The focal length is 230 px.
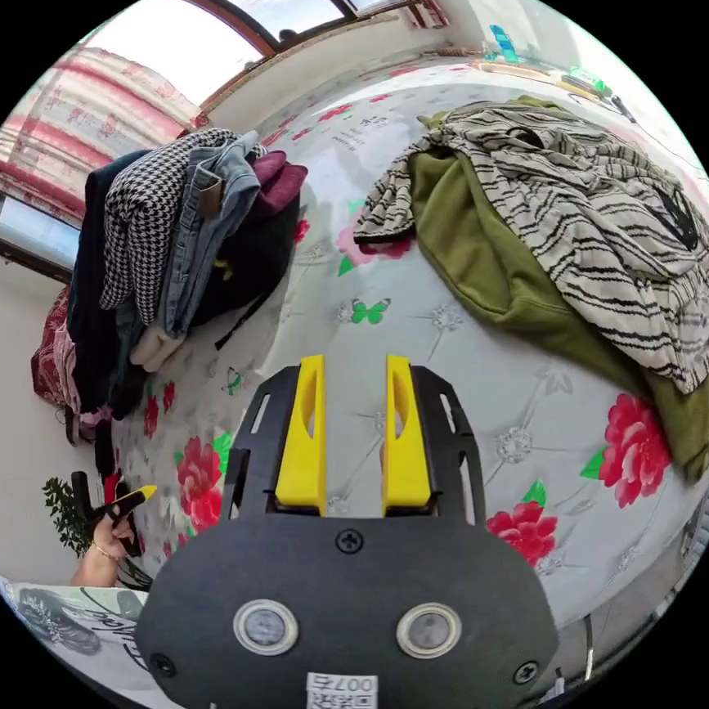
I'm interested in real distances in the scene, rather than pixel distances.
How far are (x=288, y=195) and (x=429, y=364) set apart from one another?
0.304 meters

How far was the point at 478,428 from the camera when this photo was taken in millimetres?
169

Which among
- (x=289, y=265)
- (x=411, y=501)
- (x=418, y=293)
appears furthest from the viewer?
(x=289, y=265)

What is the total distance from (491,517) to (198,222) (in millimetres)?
424

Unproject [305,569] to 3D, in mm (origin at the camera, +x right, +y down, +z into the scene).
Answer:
(-10, 47, 36)

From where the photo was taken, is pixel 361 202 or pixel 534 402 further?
pixel 361 202

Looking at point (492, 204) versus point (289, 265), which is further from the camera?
point (289, 265)

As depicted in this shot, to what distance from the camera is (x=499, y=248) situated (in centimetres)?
18.5

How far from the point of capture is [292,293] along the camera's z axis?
0.314 m

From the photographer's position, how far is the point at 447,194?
0.220 metres

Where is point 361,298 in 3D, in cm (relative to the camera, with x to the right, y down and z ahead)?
(0.9, -6.3, 25.7)

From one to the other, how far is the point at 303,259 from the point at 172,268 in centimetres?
18.9

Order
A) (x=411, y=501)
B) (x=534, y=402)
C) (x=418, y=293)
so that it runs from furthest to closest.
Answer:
(x=418, y=293), (x=534, y=402), (x=411, y=501)

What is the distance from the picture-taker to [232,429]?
28.6 centimetres

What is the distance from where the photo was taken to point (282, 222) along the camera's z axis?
0.284m

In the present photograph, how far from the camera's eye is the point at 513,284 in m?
0.177

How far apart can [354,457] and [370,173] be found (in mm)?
421

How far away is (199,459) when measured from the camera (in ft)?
0.997

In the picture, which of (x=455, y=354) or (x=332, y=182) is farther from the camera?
(x=332, y=182)

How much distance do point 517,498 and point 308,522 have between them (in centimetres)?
18.9

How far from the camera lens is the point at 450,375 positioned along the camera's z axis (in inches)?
7.61

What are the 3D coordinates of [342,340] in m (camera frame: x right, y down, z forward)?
(-0.013, -0.015, 0.251)

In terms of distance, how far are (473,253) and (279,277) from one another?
26.2 centimetres
